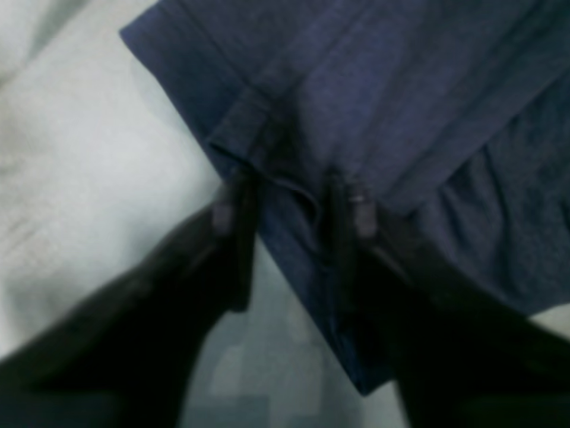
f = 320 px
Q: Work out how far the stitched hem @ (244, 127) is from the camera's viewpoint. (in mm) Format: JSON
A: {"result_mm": 114}
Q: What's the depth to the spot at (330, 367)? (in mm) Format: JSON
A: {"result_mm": 145}
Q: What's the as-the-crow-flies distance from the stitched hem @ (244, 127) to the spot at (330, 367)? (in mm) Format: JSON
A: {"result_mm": 110}
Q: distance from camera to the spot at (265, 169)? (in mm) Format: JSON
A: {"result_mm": 116}
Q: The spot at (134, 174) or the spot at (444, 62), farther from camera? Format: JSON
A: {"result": "spot at (134, 174)"}
